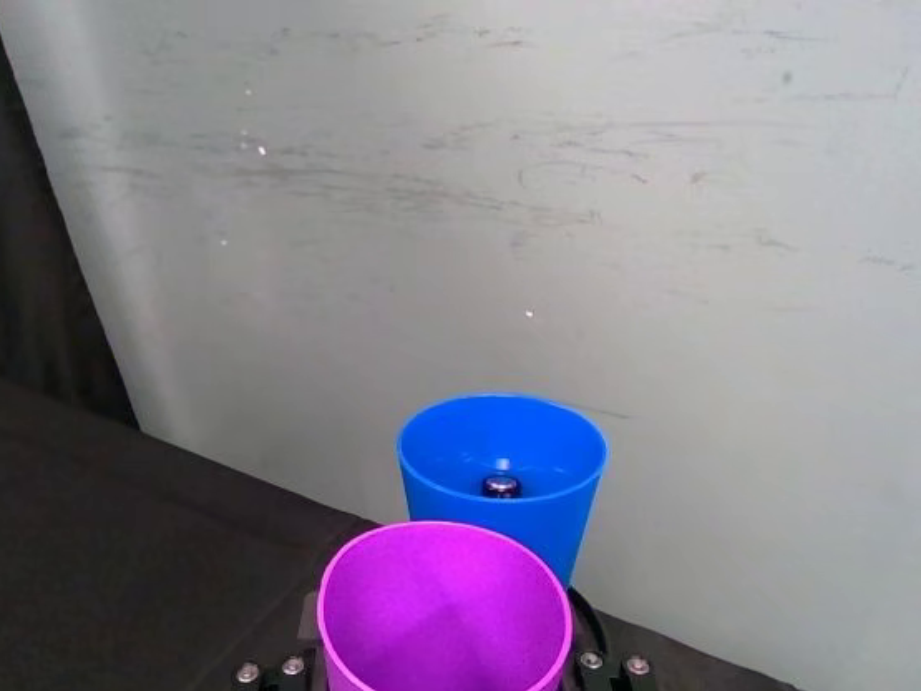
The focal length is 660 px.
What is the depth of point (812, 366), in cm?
51.3
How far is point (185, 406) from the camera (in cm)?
101.9
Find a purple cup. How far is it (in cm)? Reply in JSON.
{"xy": [443, 622], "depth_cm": 14.5}
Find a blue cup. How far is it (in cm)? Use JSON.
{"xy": [462, 441], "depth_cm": 22.6}
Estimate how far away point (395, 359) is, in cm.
74.5
